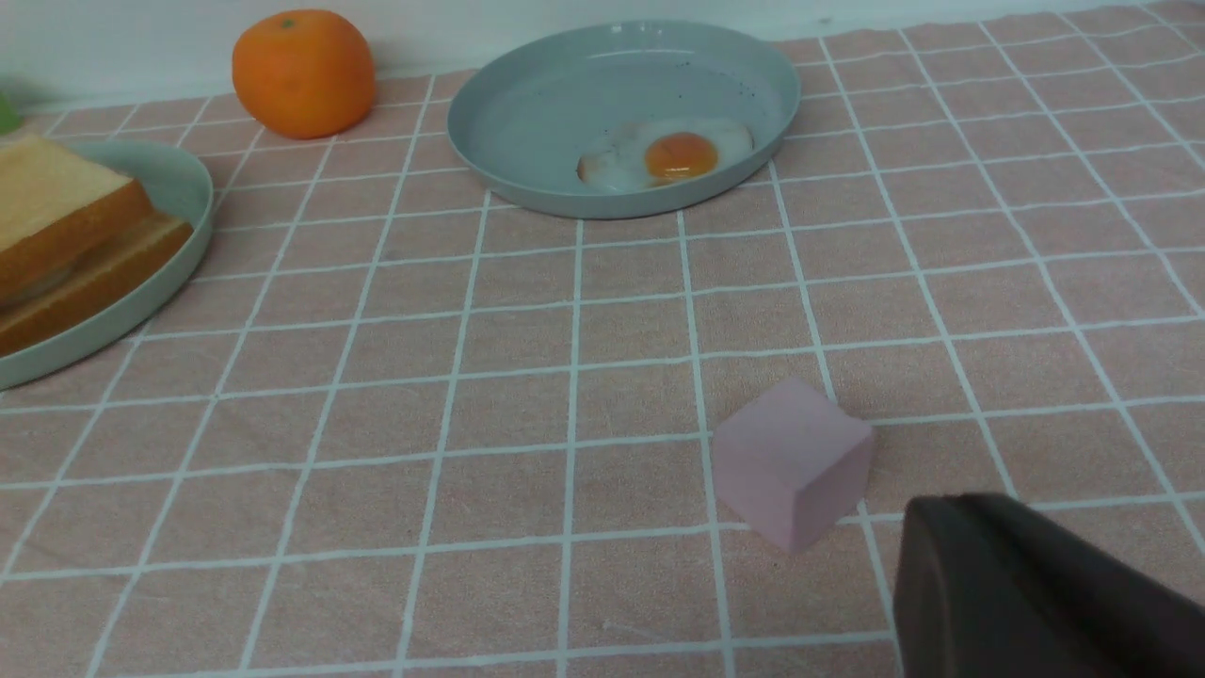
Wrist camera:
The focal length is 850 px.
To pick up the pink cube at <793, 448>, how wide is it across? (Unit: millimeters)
48 mm
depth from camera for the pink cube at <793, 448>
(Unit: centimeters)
25 cm
